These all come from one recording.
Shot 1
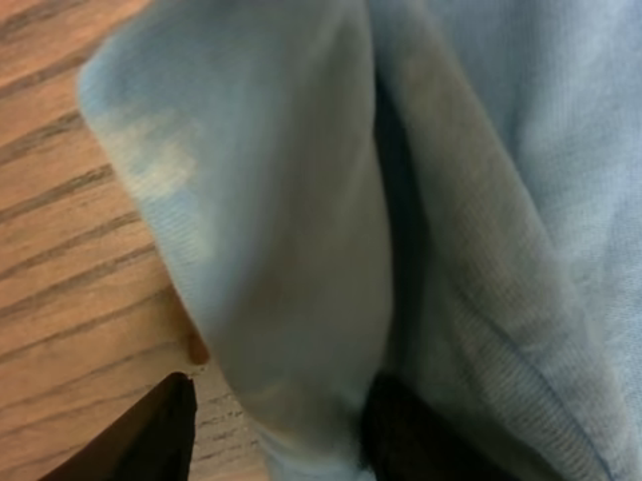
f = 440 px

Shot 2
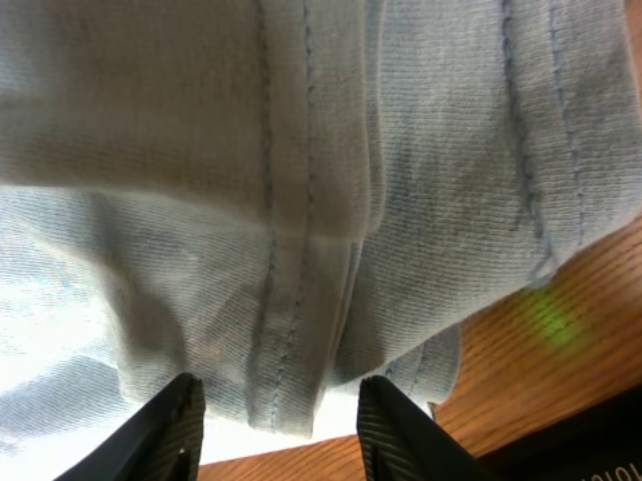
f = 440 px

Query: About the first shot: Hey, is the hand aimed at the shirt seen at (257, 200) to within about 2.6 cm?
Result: No.
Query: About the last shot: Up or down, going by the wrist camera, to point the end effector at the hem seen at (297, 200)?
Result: Move the hand up.
